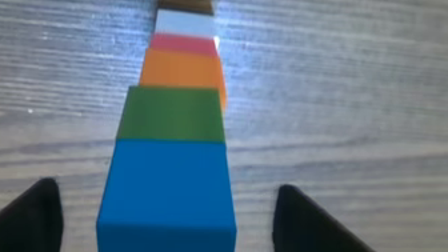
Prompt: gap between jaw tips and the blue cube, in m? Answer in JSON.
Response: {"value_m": 0.016}

